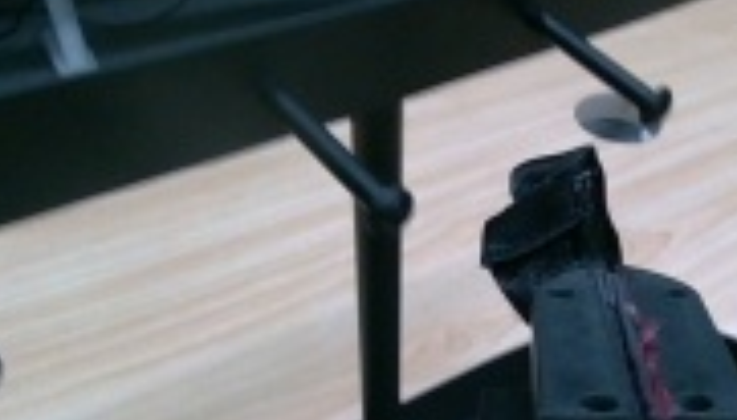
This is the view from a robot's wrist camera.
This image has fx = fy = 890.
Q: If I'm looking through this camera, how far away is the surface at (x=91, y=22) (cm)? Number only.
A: 181.6
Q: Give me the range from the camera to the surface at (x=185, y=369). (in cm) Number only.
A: 36.1
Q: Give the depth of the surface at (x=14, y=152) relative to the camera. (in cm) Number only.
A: 15.0
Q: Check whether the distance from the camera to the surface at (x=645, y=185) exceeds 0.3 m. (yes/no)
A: yes
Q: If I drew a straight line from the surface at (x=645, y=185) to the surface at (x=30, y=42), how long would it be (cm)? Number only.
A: 152.3
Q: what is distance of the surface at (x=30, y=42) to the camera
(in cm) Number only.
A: 174.7
